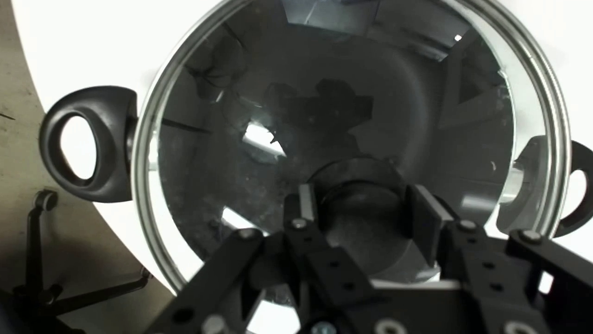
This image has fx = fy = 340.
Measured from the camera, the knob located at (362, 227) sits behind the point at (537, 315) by eight centimetres.
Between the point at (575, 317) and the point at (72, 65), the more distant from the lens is the point at (72, 65).
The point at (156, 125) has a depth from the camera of twenty-one centimetres.
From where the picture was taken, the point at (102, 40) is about thirty centimetres away.
